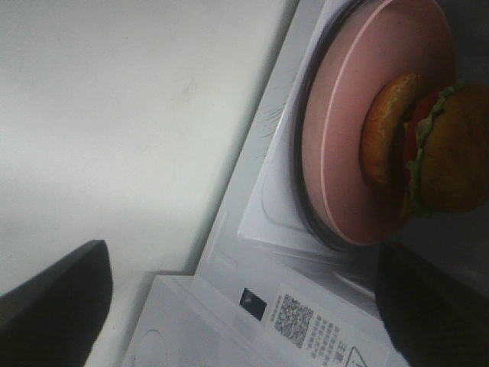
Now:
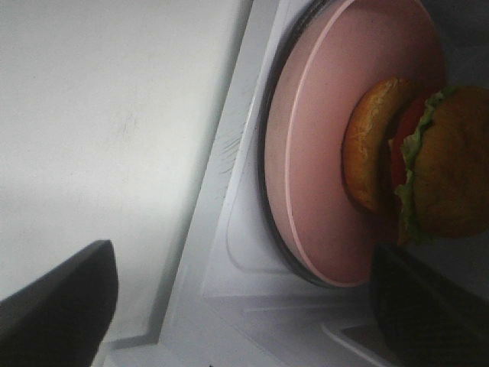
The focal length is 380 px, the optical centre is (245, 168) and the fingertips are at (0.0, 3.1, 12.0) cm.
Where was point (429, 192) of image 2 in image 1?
[434, 168]
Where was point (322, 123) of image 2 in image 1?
[349, 104]
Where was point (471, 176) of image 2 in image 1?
[471, 156]
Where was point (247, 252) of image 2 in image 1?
[277, 208]
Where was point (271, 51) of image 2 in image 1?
[316, 37]
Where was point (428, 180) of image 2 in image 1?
[434, 157]
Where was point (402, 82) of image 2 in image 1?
[419, 77]
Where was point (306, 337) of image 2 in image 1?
[323, 280]
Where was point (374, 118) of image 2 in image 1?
[393, 104]
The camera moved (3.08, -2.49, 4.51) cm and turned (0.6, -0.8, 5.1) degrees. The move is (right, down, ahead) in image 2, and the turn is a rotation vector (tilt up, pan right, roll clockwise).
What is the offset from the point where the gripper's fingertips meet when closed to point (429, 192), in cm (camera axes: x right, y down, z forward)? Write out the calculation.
In image 1: (434, 168)
Lens distortion: small
Without the rotation = (434, 168) rotated by (-0.6, 0.8, -5.1) degrees = (440, 155)
Shift in y = 155 − 192 = -37 px
Pixels from centre = 155 − 168 = -13 px
Depth = (focal length × move down − pixels from centre × move ahead) ÷ shift = (380 × (-2.49) − (-13) × 4.51) ÷ (-37) = (-946.2 − (-58.63)) ÷ (-37) = -887.57 ÷ (-37) = 24.0 cm
Right of the camera = (x − centre x) × depth ÷ focal length = (429 − 245) × 24.0 ÷ 380 = 11.6 cm
Down from the camera = (y − centre y) × depth ÷ focal length = (192 − 168) × 24.0 ÷ 380 = 1.5 cm
Offset = (right, down, depth) − fingertips = (11.6, 1.5, 24.0) − (0.0, 3.1, 12.0) = (11.6, -1.6, 12.0) cm
Between the fingers? no
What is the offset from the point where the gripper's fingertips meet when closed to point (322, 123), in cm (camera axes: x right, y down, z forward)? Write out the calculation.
In image 1: (349, 104)
Lens distortion: small
Without the rotation = (349, 104) rotated by (-0.6, 0.8, -5.1) degrees = (349, 99)
Shift in x = 349 − 322 = 27 px
Pixels from centre = 349 − 245 = 104 px
Depth = (focal length × move right − pixels from centre × move ahead) ÷ shift = (380 × 3.08 − 104 × 4.51) ÷ 27 = (1170.4 − 469.04) ÷ 27 = 701.36 ÷ 27 = 26.0 cm
Right of the camera = (x − centre x) × depth ÷ focal length = (322 − 245) × 26.0 ÷ 380 = 5.3 cm
Down from the camera = (y − centre y) × depth ÷ focal length = (123 − 168) × 26.0 ÷ 380 = -3.1 cm
Offset = (right, down, depth) − fingertips = (5.3, -3.1, 26.0) − (0.0, 3.1, 12.0) = (5.3, -6.2, 14.0) cm
Between the fingers? no
